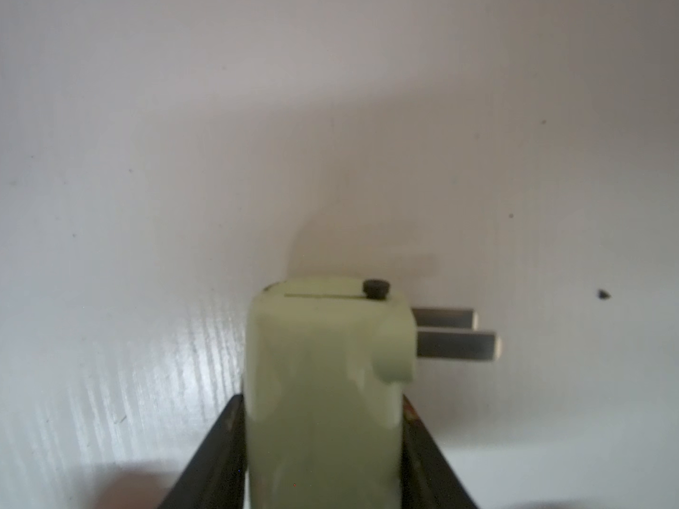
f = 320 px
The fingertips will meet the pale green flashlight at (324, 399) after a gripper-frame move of 0.001 meters to the right, 0.026 meters up and 0.014 meters back.
